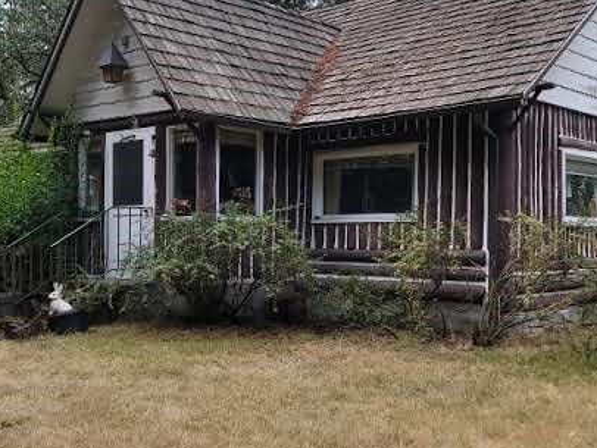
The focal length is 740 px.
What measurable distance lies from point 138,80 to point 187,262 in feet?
11.0

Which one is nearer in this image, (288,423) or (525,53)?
(288,423)

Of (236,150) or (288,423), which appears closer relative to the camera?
(288,423)

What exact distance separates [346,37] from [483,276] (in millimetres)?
6044

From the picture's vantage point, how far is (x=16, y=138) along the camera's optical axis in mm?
12550

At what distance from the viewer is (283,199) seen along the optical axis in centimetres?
1081

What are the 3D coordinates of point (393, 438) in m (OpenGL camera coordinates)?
(0.62, -1.41, -4.87)

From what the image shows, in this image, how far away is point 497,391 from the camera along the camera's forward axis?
613 centimetres

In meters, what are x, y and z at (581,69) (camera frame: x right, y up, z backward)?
(3.85, 2.10, -9.98)

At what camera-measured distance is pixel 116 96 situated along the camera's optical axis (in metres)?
11.2

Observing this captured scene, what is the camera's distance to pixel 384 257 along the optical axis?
9.60 m

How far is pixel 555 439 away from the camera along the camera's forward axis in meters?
4.77

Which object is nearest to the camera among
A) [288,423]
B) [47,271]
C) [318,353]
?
[288,423]

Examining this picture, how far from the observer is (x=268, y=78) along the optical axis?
11.0 metres

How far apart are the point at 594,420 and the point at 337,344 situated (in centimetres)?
369

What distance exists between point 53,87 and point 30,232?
245 cm

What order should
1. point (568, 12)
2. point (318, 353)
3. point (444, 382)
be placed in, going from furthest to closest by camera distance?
point (568, 12), point (318, 353), point (444, 382)

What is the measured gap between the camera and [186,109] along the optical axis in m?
9.05

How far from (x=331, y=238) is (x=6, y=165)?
16.9 feet

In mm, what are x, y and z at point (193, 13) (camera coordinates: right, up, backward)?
(-1538, 3090, -10955)

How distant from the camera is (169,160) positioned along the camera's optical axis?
34.0 ft

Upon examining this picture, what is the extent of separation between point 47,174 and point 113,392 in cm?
623
